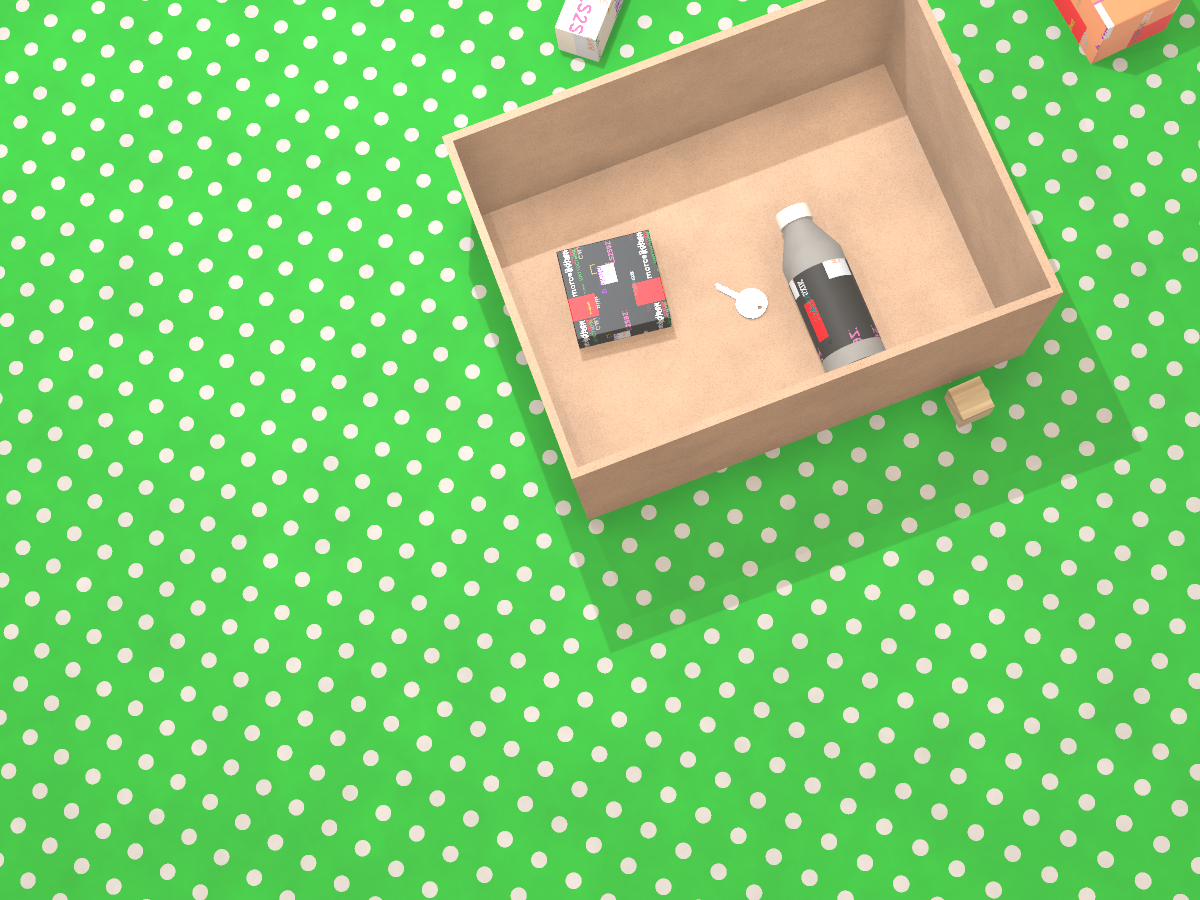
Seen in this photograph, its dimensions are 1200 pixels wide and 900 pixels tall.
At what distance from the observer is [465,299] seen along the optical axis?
1.493m

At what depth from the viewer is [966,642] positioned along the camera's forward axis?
4.583 ft

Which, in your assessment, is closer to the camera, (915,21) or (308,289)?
(915,21)

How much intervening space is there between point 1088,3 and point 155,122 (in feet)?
2.754

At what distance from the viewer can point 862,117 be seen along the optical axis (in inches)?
59.18

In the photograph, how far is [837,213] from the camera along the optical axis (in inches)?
58.45

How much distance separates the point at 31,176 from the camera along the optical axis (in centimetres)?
154.8

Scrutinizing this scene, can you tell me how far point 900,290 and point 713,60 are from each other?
261 millimetres

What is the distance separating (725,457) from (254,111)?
0.547 meters

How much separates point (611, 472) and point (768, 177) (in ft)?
1.157

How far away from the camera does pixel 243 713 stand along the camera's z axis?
56.07 inches

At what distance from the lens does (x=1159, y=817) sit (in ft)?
4.448

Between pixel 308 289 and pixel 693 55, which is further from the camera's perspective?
pixel 308 289

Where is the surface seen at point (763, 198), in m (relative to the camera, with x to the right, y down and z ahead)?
(0.145, -0.223, 1.492)

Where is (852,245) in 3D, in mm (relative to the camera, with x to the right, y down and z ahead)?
(221, -179, 1477)

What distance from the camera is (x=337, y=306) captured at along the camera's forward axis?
1.500 meters
